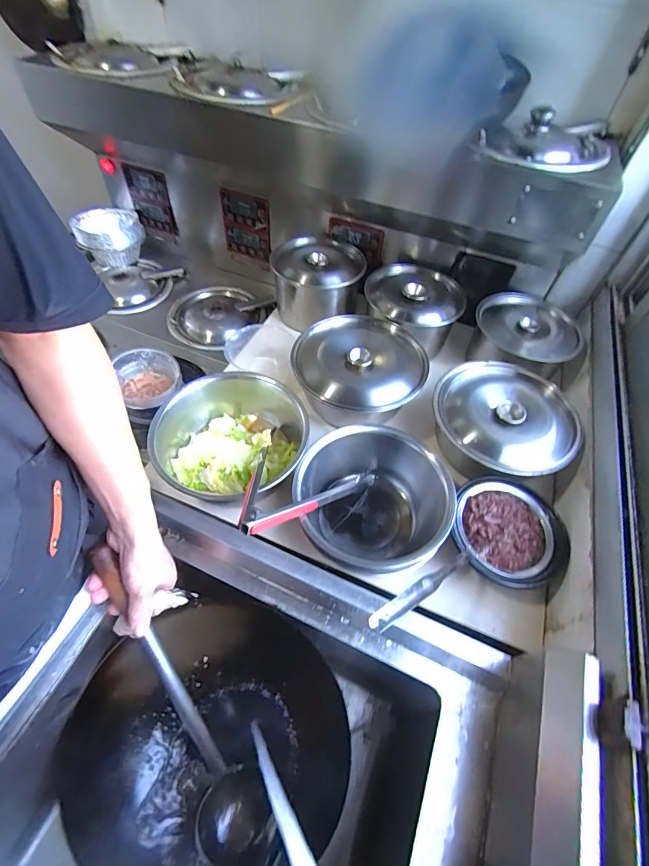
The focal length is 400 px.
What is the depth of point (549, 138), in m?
0.635
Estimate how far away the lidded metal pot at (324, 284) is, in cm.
96.2
